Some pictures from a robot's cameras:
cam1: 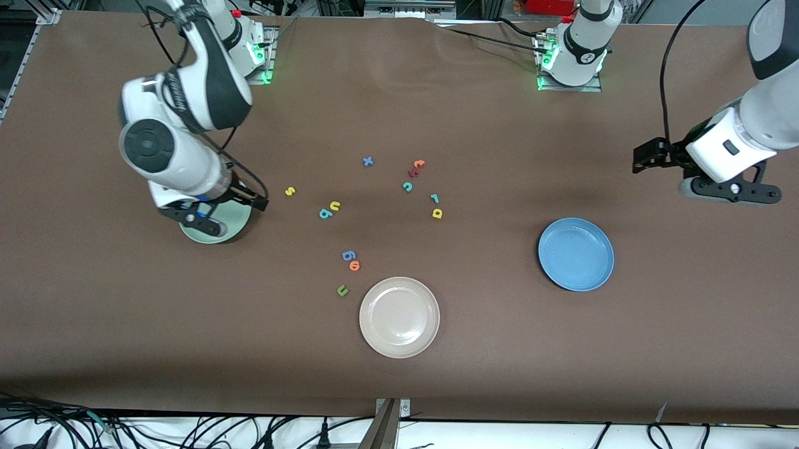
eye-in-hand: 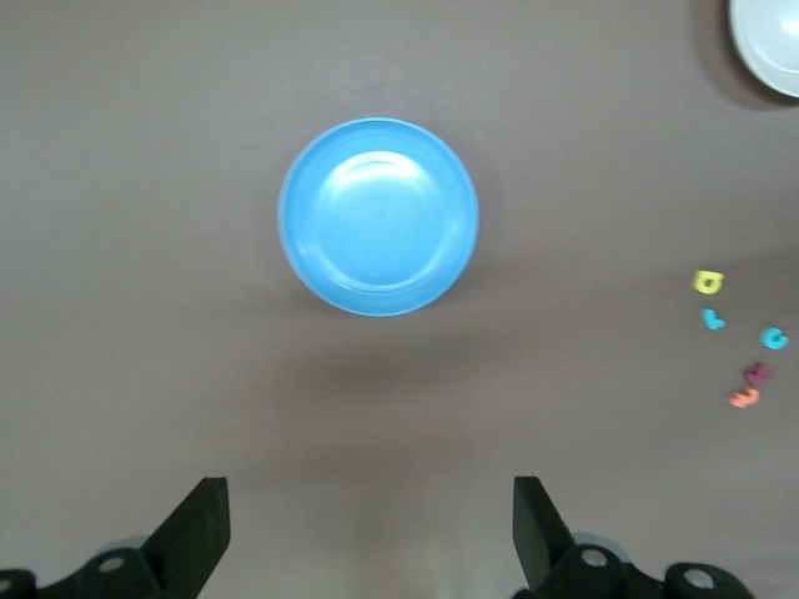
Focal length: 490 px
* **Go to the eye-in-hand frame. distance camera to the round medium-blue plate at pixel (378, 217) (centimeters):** 50.4
